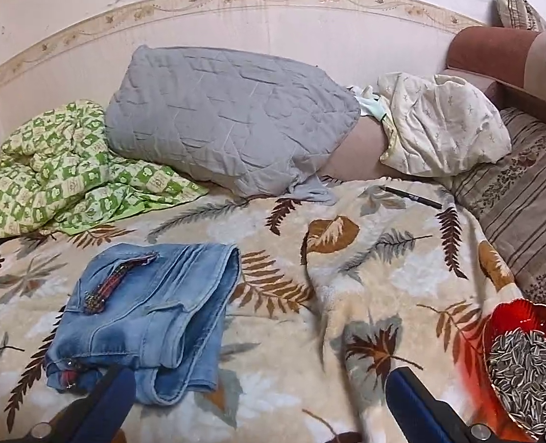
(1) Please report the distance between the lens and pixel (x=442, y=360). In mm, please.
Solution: 286 mm.
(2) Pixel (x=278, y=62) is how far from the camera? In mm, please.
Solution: 661 mm.
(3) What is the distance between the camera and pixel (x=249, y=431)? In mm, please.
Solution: 227 mm.
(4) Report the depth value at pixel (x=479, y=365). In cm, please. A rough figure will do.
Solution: 27 cm.
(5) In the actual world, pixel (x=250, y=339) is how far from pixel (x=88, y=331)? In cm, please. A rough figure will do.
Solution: 18 cm.
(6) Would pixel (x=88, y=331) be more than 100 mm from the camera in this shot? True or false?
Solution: True.
